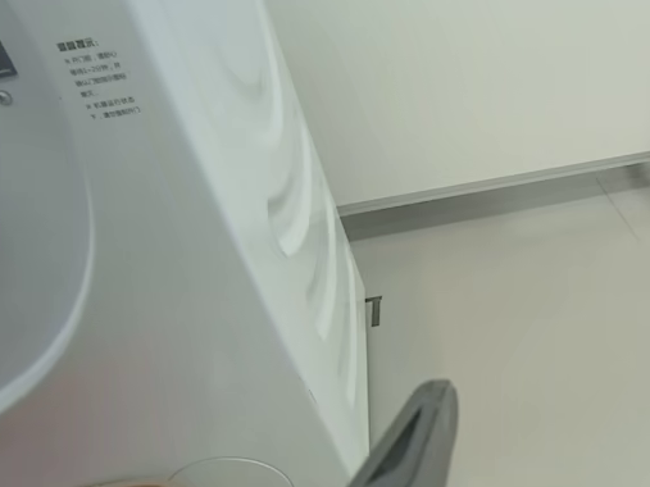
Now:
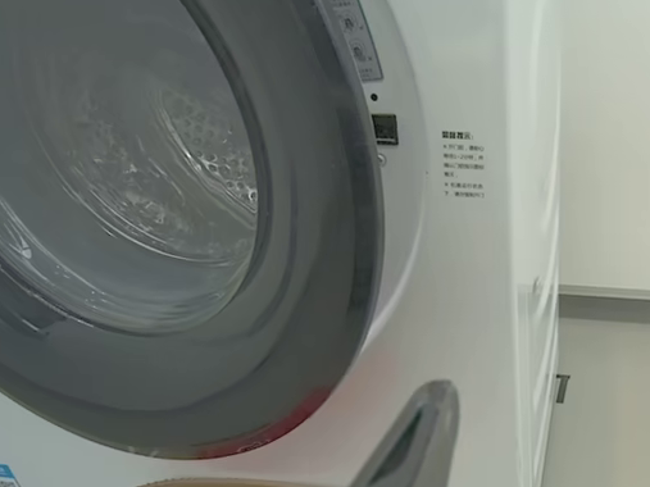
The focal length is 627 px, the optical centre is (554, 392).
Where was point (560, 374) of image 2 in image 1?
[370, 298]
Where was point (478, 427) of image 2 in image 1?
[249, 371]
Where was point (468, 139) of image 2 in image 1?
[93, 45]
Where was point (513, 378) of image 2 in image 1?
[264, 309]
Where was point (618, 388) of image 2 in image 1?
[433, 297]
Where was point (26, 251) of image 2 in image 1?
out of view
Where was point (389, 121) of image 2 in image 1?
out of view
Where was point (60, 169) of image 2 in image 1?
out of view
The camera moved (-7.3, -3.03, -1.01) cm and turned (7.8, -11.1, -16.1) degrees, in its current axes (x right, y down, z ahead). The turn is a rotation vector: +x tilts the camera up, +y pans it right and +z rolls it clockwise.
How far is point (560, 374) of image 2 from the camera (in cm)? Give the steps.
Same point in image 1: (370, 298)
Lens distortion: small
With the camera's turn undone = (370, 298) rotated by (-7.8, 11.1, 16.1) degrees = (516, 356)
Shift in x = 516 - 560 = -44 px
Pixels from centre = 516 - 554 = -38 px
Depth = (focal length * move right - pixels from centre * move ahead) / shift = (627 * (-7.3) - (-38) * (-1.01)) / (-44) = (-4577.1 - 38.38) / (-44) = -4615.48 / (-44) = 104.9 cm
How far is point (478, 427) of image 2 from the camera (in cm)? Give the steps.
Same point in image 1: (249, 371)
Lens distortion: small
With the camera's turn undone = (249, 371) rotated by (-7.8, 11.1, 16.1) degrees = (392, 392)
Shift in x = 392 - 478 = -86 px
Pixels from centre = 392 - 554 = -162 px
Depth = (focal length * move right - pixels from centre * move ahead) / shift = (627 * (-7.3) - (-162) * (-1.01)) / (-86) = (-4577.1 - 163.62) / (-86) = -4740.72 / (-86) = 55.1 cm
